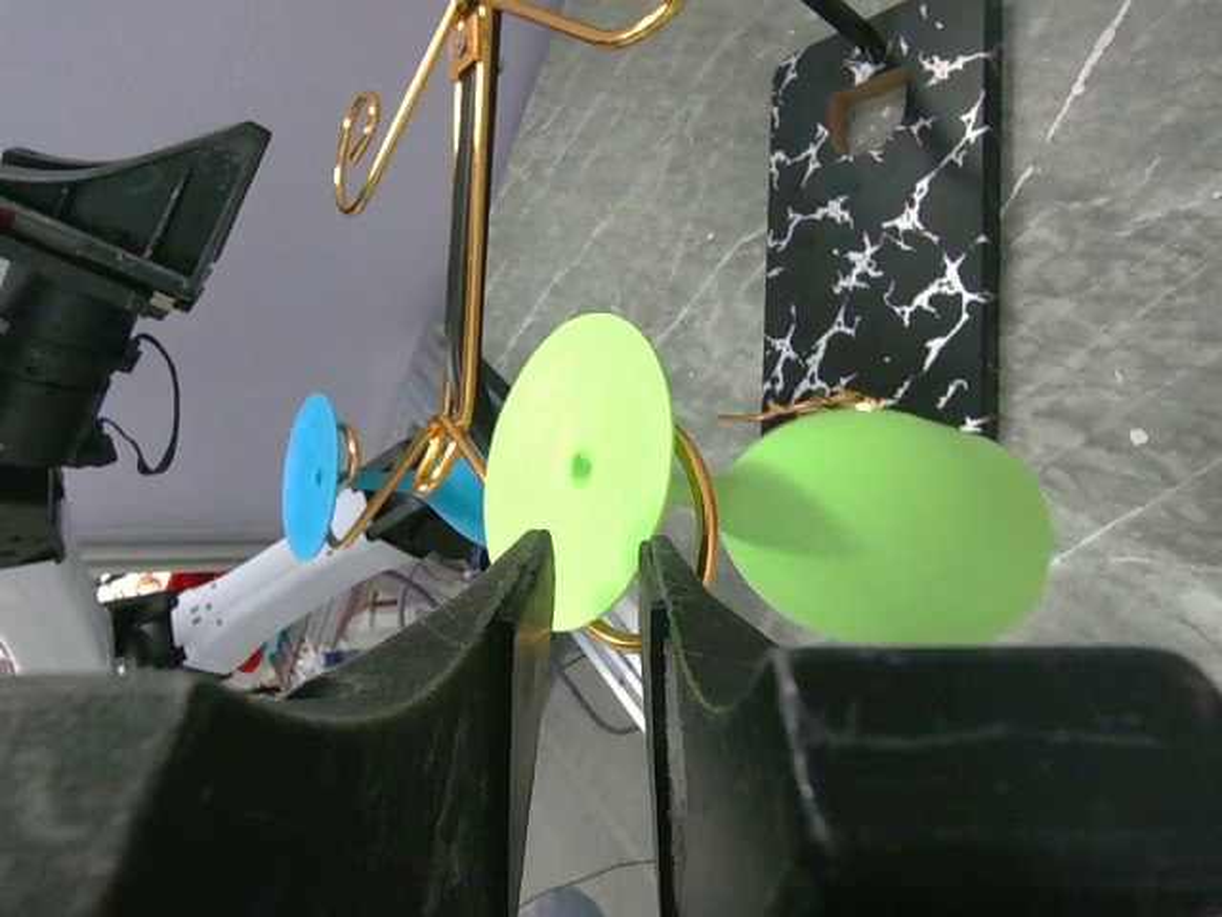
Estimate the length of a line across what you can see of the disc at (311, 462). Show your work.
Actual span ≈ 7.3 cm
Edge pixels: (306, 560), (315, 394)
Apparent span = sqrt((315 - 306)^2 + (560 - 394)^2) = 166 px
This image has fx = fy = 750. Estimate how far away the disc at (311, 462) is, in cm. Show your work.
Distance from the camera = focal length * actual span / apparent span = 750 * 7.3 / 166 = 33.0 cm
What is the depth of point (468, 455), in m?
0.241
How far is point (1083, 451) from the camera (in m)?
0.358
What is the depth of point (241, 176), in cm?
36.4
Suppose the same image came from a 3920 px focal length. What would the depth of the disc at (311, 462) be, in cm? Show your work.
Distance from the camera = focal length * actual span / apparent span = 3920 * 7.3 / 166 = 172.4 cm
